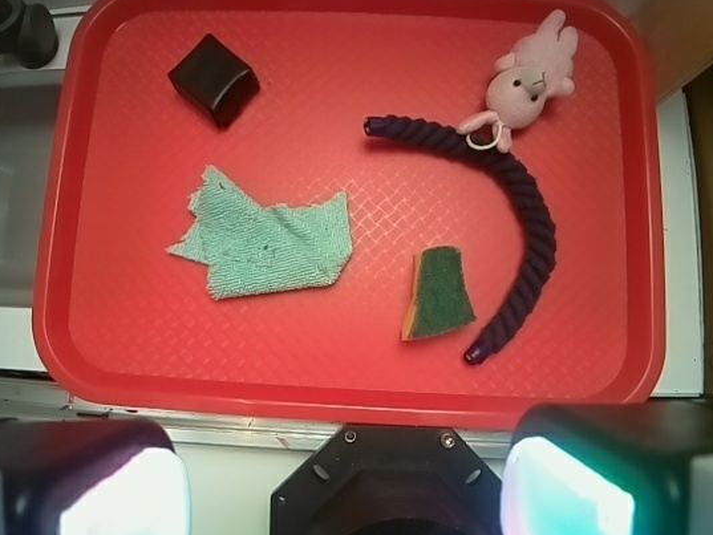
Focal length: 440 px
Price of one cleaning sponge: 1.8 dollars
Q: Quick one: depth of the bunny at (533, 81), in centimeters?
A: 28.2
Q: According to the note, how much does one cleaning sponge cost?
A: One cleaning sponge costs 1.8 dollars.
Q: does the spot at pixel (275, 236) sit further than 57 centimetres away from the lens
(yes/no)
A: No.
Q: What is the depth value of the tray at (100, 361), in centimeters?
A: 27.4
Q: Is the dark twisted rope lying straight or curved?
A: Curved in an arc
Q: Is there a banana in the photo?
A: No, there isn't one.
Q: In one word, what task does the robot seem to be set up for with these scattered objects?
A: Sorting
